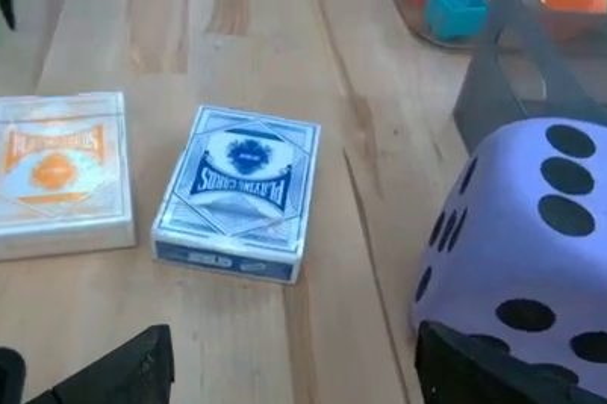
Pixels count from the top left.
### If the two were slid sideways, each keeping its distance from the camera, until they overlapped in the picture, which of the orange card pack located at (56, 171) or the purple die located at (577, 257) would be on top?
the purple die

### Which way should I push the purple die located at (577, 257) to get it closer to the blue card pack located at (236, 189): left or right, from the camera's view?
left

### To crop this photo so the blue card pack located at (236, 189) stays in but the purple die located at (577, 257) is cut off, which side should I trim from, left or right?
right

### With one ping from a sonar on the camera, would it pick up the echo off the blue card pack located at (236, 189) after the one off the purple die located at (577, 257)?
yes

